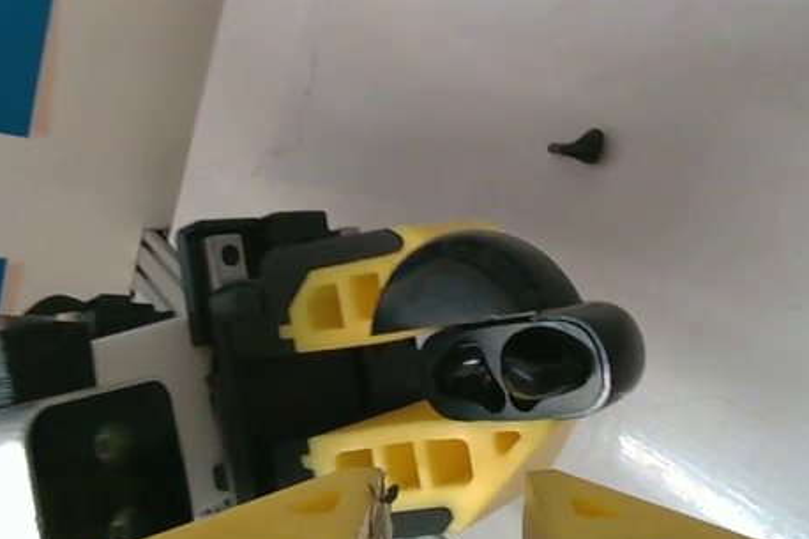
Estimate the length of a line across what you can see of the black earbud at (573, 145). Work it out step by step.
Real size ≈ 2.8 cm
Edge pixels: (548, 145), (606, 145)
Apparent size = 606 - 548 = 58 px
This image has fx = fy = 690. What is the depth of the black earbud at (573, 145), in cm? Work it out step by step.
Depth = focal length * real size / apparent size = 690 * 2.8 / 58 = 33.3 cm
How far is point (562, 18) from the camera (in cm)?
34.4
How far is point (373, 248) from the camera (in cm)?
15.9
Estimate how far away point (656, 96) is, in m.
0.30
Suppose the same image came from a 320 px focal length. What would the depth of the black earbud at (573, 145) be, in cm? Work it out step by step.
Depth = focal length * real size / apparent size = 320 * 2.8 / 58 = 15.4 cm
